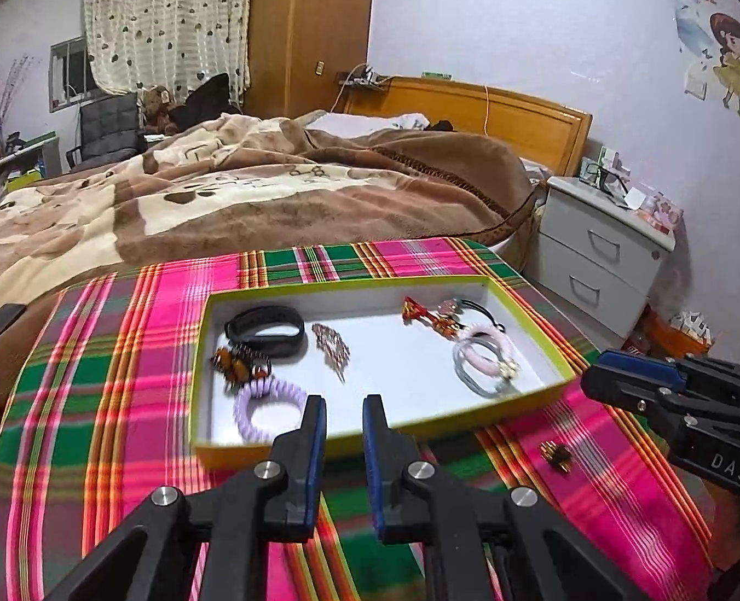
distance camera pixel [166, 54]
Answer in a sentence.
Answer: The depth is 1586 millimetres.
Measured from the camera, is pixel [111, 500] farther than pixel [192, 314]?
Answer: No
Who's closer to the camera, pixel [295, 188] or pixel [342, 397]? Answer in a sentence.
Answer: Pixel [342, 397] is closest.
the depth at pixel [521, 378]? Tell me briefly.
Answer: 271 millimetres, roughly.
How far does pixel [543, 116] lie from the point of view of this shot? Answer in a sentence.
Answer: The camera is 1062 millimetres from pixel [543, 116].
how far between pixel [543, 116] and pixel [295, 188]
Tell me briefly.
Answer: Just about 1027 millimetres.
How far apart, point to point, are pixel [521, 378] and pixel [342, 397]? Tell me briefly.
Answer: Close to 159 millimetres.
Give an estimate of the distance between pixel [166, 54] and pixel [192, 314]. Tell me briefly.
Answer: Approximately 2546 millimetres.
